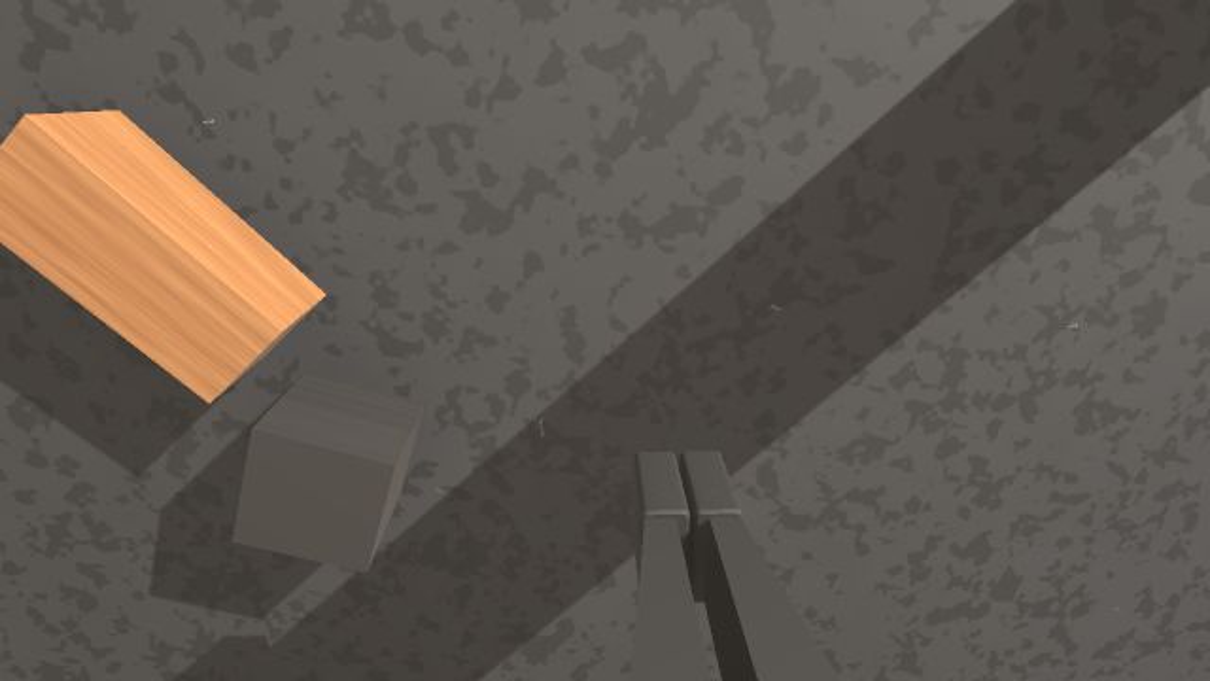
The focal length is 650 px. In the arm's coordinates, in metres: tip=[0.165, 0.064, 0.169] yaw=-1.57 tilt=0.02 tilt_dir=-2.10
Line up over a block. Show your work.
Block: pixel (326, 471)
Spot straight below the gripper: (631, 316)
Offset right in the image ≈ -0.091 m
Offset up in the image ≈ -0.032 m
Image right, in the arm's axes = (cos(yaw), sin(yaw)) = (cos(-1.57), sin(-1.57)) = (0.001, -1.000)
Image up, in the arm's axes = (-sin(yaw), cos(yaw)) = (1.000, 0.001)
Move = offset right × image right + offset up × image up = -0.091 × (0.001, -1.000) + (-0.032) × (1.000, 0.001) = (-0.032, 0.091) m
Target = tip + move = (0.165, 0.064) + (-0.032, 0.091) = (0.133, 0.155) m
Length of the move = √((-0.032)² + 0.091²) = 0.096 m
Already lined up (within 0.02 m)? 0.096 ≥ 0.02, so no
